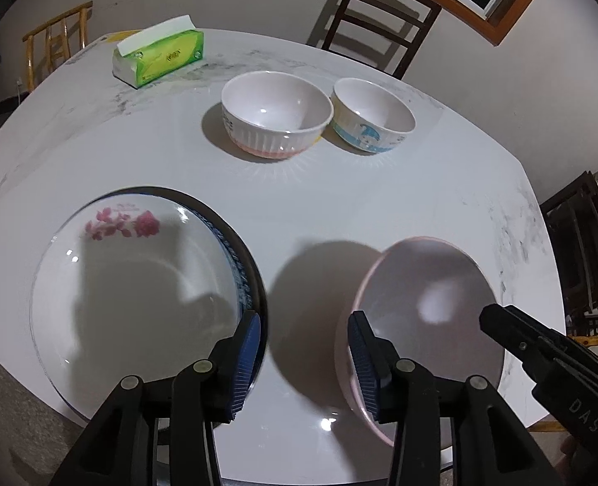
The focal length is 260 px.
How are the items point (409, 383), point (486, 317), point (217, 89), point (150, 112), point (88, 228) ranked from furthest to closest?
point (217, 89) → point (150, 112) → point (88, 228) → point (486, 317) → point (409, 383)

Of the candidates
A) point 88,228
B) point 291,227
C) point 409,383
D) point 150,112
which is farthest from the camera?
point 150,112

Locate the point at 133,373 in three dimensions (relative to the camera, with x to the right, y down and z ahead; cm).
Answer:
(-12.4, 9.5, 14.2)

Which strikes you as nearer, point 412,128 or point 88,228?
point 88,228

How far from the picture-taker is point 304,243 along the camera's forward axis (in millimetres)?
235

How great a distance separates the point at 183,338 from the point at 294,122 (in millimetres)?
258

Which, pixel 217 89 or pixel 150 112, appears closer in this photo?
pixel 150 112

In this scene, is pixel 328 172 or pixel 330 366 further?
pixel 328 172

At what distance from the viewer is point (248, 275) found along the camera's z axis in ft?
0.60

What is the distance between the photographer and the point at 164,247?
0.600ft

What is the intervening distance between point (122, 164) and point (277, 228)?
18.8 cm

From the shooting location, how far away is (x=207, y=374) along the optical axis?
71 millimetres

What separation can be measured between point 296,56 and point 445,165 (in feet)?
1.14

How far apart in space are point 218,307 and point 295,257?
0.278 feet

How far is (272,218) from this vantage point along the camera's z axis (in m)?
0.24

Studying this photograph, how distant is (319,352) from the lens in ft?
0.64

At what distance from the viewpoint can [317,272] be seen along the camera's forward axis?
0.23 m

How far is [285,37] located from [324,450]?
1.26 m

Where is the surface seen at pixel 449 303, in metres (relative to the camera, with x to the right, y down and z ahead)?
(0.132, 0.052, 0.192)

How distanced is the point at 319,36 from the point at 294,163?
969 millimetres

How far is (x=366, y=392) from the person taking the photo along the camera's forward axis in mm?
77

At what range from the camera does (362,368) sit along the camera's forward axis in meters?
0.09

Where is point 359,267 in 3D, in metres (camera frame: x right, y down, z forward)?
(0.057, 0.023, 0.239)
